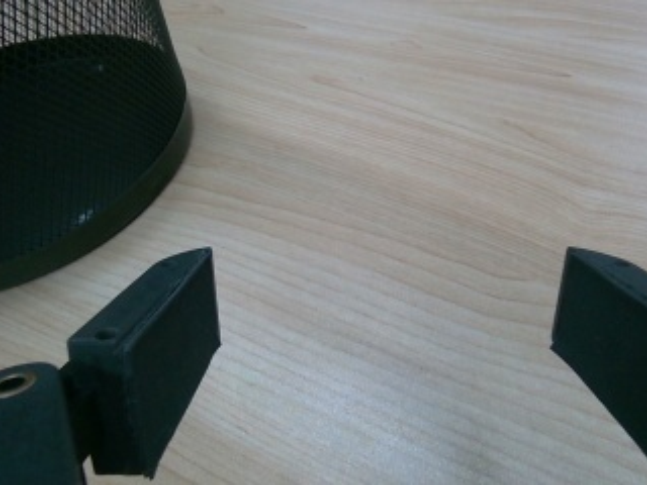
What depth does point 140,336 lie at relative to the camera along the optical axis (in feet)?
0.220

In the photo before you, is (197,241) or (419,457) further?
(197,241)

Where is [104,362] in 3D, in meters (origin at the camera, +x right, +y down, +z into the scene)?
(-0.031, 0.017, 0.064)

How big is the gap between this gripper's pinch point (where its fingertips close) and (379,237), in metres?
0.081

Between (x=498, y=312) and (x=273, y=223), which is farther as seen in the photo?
(x=273, y=223)

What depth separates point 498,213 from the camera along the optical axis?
0.193m

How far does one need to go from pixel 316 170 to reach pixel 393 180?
0.039 metres

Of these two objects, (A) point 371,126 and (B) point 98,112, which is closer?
(B) point 98,112

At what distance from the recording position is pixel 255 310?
0.578ft

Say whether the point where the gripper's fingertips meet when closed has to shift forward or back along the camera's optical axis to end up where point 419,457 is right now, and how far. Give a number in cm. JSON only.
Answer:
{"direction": "forward", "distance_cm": 2.6}

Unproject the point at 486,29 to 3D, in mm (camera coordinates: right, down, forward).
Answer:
(110, -144, 289)

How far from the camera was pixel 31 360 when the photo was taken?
0.568 ft

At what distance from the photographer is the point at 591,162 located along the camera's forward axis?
20.6 centimetres

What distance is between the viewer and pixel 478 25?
29.3 cm

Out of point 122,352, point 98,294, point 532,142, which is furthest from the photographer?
point 532,142

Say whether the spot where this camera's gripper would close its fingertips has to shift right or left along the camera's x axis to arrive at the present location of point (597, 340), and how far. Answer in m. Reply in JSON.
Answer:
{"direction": "right", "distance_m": 0.038}

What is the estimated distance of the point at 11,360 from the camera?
0.572 ft

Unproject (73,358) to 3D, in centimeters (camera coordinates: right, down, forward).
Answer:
(-3.6, 1.7, 6.5)

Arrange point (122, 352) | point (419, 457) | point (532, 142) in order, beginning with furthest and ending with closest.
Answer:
point (532, 142), point (419, 457), point (122, 352)

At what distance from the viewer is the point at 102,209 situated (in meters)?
0.199

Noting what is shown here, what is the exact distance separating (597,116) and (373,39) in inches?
5.84

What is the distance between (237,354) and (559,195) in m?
0.157

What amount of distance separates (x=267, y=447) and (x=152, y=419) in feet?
0.277

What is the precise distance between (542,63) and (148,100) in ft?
0.737

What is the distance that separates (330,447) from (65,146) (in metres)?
0.162

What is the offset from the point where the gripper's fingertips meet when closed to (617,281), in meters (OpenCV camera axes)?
(0.039, 0.001, -0.034)

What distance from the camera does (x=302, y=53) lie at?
0.950ft
